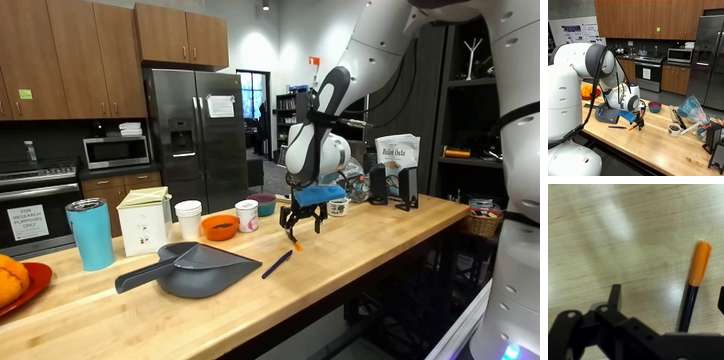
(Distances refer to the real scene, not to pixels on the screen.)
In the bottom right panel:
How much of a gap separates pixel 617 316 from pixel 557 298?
4.16 inches

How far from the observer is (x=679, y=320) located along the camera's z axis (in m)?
0.192

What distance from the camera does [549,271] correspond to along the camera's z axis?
6.85 inches

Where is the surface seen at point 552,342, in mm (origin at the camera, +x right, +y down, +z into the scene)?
(-39, 33, 84)

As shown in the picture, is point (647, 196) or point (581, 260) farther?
point (581, 260)

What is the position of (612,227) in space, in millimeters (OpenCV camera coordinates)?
(-21, -39, 158)

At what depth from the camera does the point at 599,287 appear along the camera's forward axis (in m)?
0.180

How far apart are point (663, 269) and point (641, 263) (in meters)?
0.022

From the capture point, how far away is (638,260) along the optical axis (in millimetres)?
169

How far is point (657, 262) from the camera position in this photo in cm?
16.9

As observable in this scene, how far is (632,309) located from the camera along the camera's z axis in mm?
188

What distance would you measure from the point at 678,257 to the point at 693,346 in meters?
0.096

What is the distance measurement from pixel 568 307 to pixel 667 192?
147 millimetres

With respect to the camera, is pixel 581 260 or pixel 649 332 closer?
pixel 649 332

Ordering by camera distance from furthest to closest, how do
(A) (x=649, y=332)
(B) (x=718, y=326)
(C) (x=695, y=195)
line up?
(B) (x=718, y=326)
(C) (x=695, y=195)
(A) (x=649, y=332)

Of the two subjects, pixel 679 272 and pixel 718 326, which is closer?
pixel 679 272

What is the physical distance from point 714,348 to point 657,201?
11.8 centimetres

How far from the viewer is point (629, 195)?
0.149m

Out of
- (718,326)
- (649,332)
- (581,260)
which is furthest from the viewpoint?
(718,326)

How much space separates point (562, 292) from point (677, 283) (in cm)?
11.5

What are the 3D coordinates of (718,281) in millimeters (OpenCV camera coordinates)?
(81, 9, 175)

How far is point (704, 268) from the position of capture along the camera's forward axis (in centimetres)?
16.6

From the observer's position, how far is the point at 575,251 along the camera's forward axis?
0.546 ft
